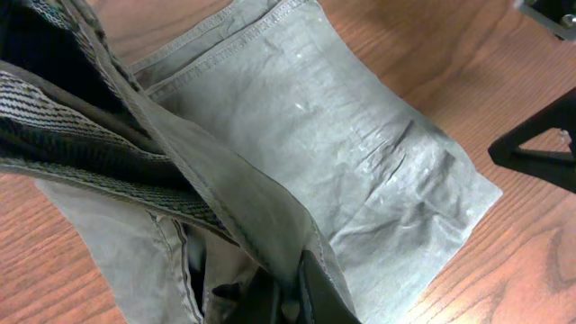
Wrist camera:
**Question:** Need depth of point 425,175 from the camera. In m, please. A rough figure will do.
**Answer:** Point 425,175 has a depth from the camera of 0.28 m.

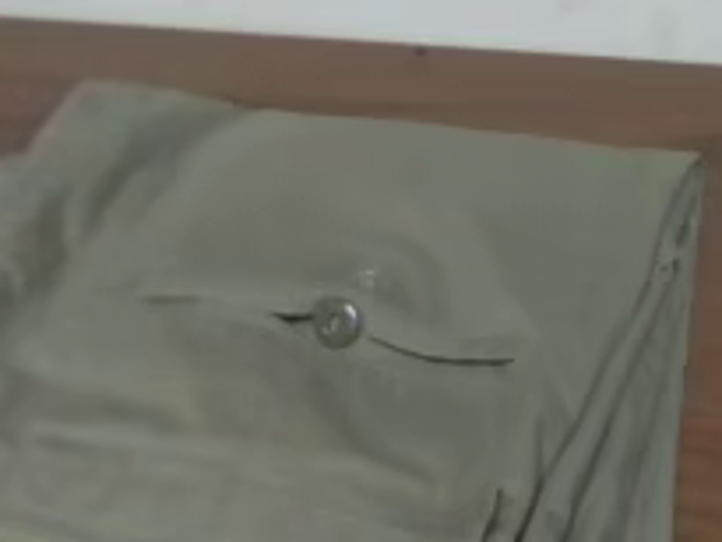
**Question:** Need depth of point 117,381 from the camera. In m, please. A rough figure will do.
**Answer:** Point 117,381 has a depth from the camera of 0.37 m.

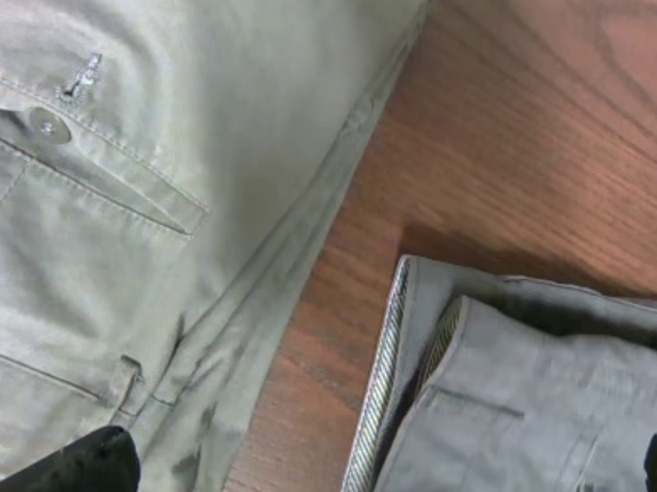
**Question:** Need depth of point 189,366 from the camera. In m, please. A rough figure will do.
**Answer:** Point 189,366 has a depth from the camera of 0.22 m.

